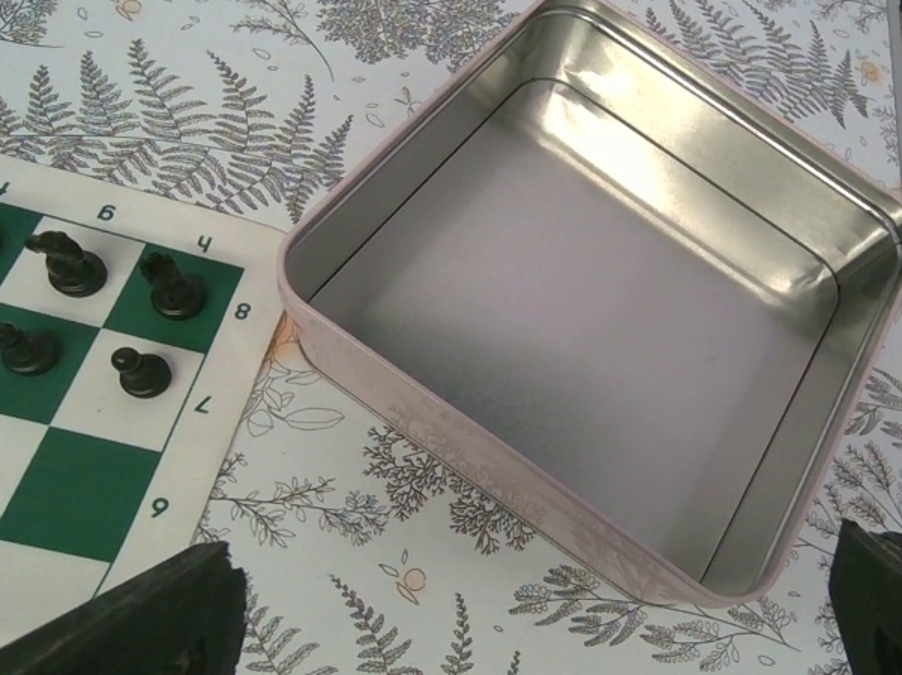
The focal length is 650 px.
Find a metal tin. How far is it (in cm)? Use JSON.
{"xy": [590, 278], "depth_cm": 28.0}
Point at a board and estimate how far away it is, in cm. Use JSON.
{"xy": [56, 468], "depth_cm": 20.9}
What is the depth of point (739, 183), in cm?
29.4
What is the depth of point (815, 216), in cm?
28.4
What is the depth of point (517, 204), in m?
0.28
